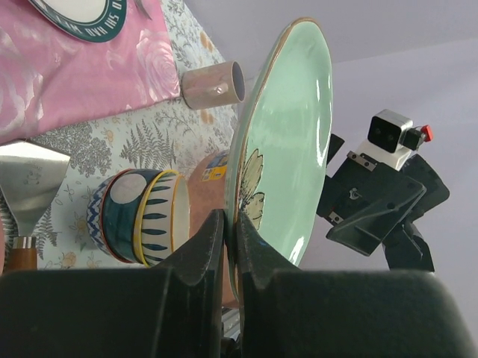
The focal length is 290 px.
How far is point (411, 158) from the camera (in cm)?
39.9
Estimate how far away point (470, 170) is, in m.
0.753
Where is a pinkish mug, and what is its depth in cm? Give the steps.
Position in the image: (214, 83)
Endpoints: (209, 66), (216, 106)
Span in the image = sqrt((216 - 209)^2 + (106 - 66)^2) = 41 px
Physical span: about 8.2 cm
Depth = focal length * physical span / span in the image = 290 * 8.2 / 41 = 58.0 cm
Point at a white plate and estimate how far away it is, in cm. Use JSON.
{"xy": [83, 18], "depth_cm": 36.6}
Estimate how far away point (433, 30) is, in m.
0.778
